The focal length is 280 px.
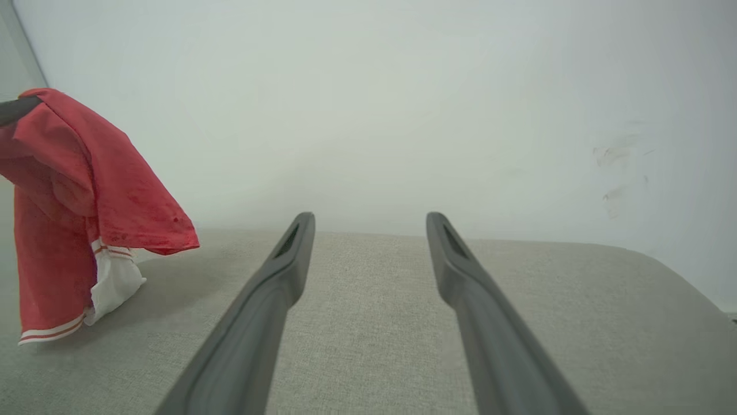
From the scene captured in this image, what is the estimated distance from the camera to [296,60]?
0.59 metres

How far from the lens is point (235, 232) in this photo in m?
0.58

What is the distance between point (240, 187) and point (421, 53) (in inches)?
21.36

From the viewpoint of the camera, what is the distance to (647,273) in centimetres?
37.8

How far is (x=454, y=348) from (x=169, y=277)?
42.2cm

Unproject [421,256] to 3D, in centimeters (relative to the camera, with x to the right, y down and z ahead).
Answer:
(8.5, 8.3, 43.8)

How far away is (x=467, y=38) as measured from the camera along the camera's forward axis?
1.684ft

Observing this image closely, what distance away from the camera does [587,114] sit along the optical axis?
520mm

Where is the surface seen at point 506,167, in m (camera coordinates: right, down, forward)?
(0.295, -0.076, 0.588)

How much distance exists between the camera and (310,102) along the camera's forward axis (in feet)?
2.02

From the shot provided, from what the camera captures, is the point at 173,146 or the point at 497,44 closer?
the point at 497,44

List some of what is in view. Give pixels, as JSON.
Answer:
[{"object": "red-and-white striped hem", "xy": [49, 331]}, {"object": "white sleeve", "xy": [115, 279]}]

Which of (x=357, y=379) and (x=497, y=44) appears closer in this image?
(x=357, y=379)

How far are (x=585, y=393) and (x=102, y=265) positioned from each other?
525mm

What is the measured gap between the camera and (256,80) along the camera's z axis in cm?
62.2

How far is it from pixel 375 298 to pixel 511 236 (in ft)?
1.45

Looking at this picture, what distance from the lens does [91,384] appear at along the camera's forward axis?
0.27 meters

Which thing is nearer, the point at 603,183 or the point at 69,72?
the point at 603,183
